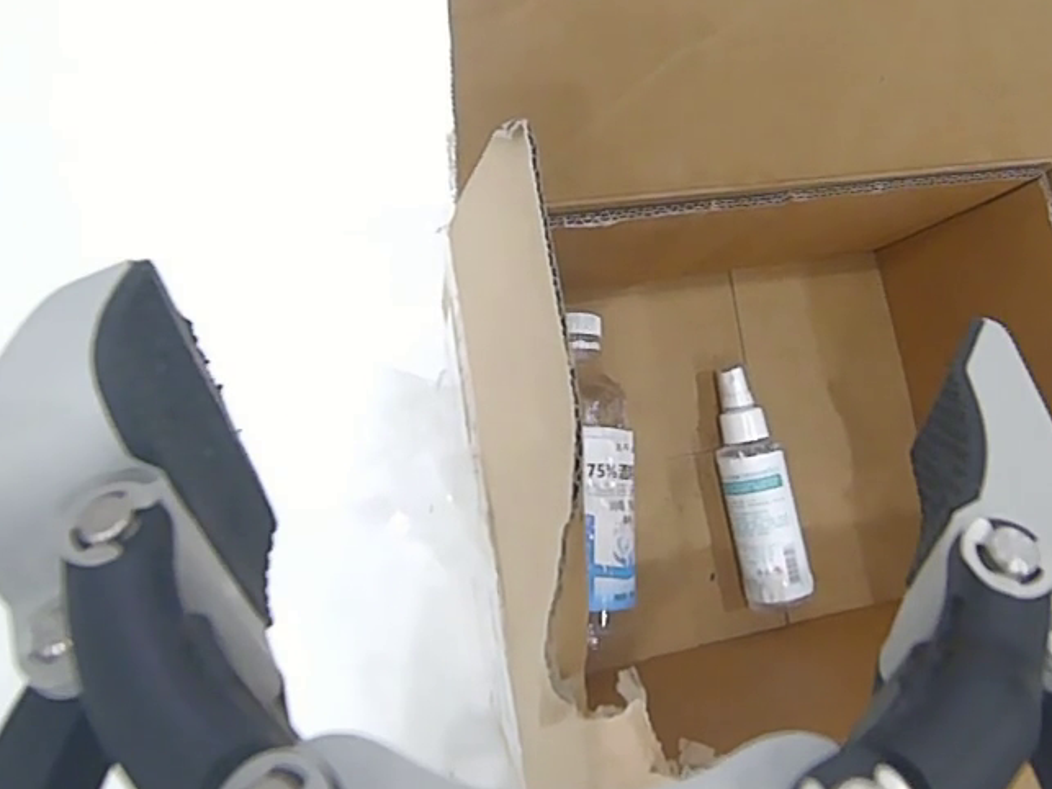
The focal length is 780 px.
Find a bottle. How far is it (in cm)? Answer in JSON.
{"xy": [758, 496], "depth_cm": 44.4}
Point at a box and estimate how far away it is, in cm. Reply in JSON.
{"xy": [779, 141], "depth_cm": 32.9}
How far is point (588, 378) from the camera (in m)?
0.443
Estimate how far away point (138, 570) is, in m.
0.075
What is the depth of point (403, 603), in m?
0.435
